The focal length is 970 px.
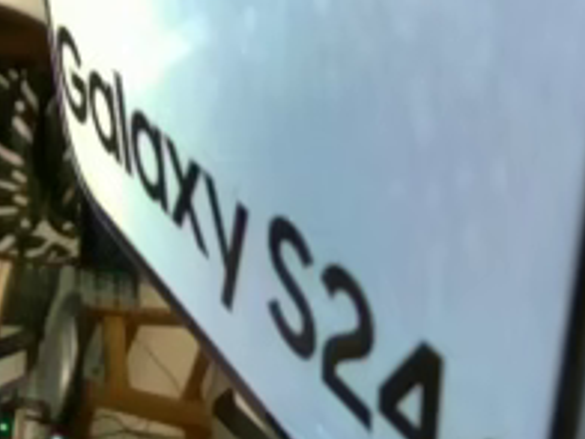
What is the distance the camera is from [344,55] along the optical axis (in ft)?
0.155

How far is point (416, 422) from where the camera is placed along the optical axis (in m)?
0.046

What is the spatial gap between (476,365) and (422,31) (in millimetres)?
14

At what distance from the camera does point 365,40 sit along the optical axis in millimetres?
45

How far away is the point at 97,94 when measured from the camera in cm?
8.6

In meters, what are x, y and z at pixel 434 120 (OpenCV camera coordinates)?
(0.006, -0.004, 0.041)

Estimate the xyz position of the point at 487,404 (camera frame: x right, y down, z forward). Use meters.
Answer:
(0.008, 0.008, 0.041)

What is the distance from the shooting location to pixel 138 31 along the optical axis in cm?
7.2

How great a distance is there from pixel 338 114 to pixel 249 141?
0.011 metres

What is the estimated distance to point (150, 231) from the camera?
0.080m

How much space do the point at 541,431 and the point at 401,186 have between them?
0.013m

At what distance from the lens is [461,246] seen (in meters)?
0.041

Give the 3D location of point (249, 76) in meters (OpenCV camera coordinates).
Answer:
(-0.002, -0.008, 0.057)

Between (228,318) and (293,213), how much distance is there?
0.015m

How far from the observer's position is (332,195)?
5.0 cm

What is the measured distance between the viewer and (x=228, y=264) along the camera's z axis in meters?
0.066
